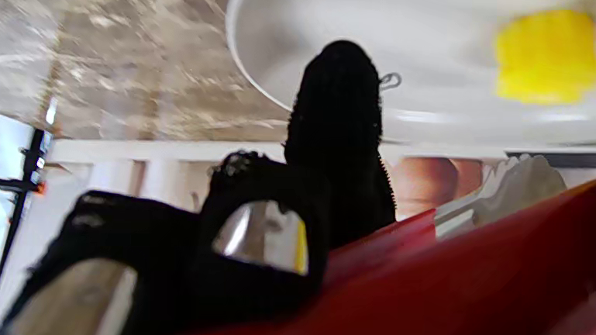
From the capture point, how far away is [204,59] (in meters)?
0.307

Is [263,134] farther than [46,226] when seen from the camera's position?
No

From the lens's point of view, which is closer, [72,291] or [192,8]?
[72,291]

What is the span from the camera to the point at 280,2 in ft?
0.637

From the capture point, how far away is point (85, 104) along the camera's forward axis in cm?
44.9

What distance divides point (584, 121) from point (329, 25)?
0.594ft

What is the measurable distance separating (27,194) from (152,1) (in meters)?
0.808

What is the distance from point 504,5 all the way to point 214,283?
0.194 meters

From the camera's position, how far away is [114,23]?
27.0 centimetres

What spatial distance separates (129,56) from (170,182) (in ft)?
1.207

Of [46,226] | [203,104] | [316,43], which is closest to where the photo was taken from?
[316,43]

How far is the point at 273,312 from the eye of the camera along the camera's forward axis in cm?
6.4

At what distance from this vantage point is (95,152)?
687 millimetres

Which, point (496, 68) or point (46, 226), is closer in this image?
point (496, 68)

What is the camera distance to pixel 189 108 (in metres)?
0.427

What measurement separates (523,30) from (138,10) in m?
0.213

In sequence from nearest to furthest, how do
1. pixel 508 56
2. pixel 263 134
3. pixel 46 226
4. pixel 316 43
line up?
1. pixel 508 56
2. pixel 316 43
3. pixel 263 134
4. pixel 46 226

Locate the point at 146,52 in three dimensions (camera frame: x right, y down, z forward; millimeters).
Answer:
(-111, -84, 310)

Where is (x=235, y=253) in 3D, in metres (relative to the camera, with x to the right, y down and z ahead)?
(-0.009, 0.013, 0.064)

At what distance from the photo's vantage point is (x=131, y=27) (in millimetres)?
274

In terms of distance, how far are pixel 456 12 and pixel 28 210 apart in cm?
91.9

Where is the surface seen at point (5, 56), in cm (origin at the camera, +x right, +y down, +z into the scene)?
(-24.0, -9.1, 34.9)

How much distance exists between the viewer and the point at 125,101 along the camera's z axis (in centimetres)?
42.8
